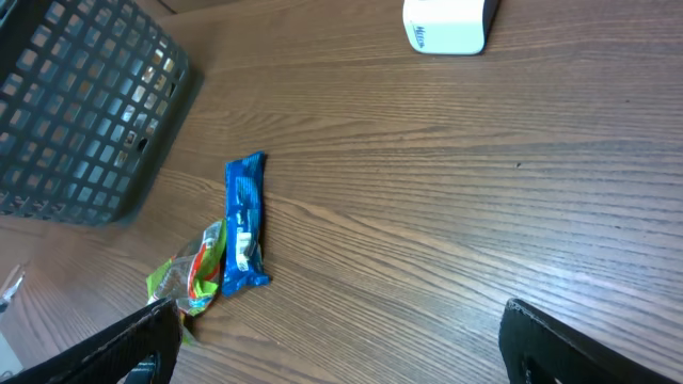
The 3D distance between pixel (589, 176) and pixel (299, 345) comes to 32.4 cm.
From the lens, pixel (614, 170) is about 28.5 cm away.
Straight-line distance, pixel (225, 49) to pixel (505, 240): 60.5 cm.
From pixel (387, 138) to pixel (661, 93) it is 24.5 cm.
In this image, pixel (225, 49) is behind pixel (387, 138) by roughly 25.9 cm.
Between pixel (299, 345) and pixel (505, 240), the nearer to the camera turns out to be pixel (505, 240).
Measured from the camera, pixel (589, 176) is 29.3 cm away.
